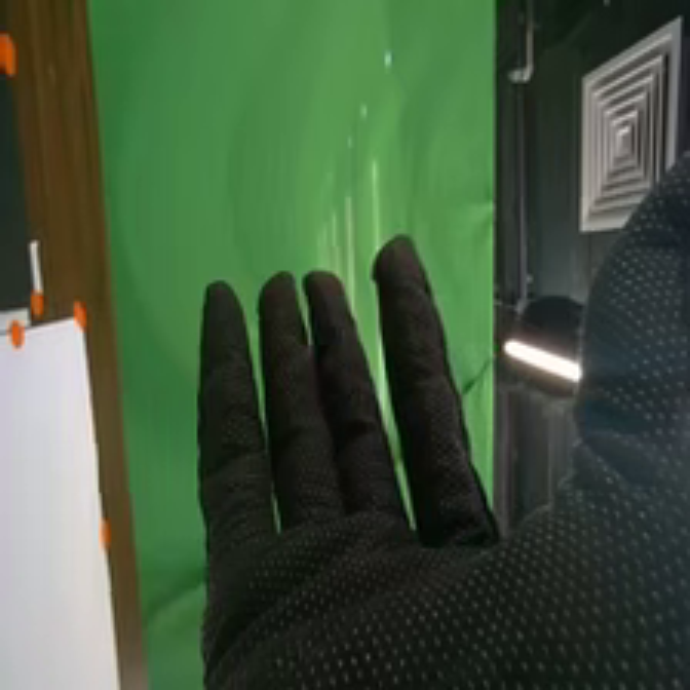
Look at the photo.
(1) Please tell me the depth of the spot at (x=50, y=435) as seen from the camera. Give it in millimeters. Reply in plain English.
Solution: The spot at (x=50, y=435) has a depth from the camera of 319mm.
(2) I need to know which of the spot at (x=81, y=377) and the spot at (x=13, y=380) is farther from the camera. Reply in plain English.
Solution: Measured from the camera, the farther of the spot at (x=81, y=377) and the spot at (x=13, y=380) is the spot at (x=81, y=377).
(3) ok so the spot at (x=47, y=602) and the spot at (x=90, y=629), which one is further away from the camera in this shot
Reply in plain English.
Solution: Between the spot at (x=47, y=602) and the spot at (x=90, y=629), the one lying at greater depth is the spot at (x=90, y=629).
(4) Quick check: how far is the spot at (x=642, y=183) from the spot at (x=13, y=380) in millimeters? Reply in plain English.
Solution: The segment joining the spot at (x=642, y=183) and the spot at (x=13, y=380) has a length of 2140mm.
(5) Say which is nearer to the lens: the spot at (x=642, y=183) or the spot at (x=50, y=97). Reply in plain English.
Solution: Of the spot at (x=642, y=183) and the spot at (x=50, y=97), the camera is closer to the spot at (x=50, y=97).
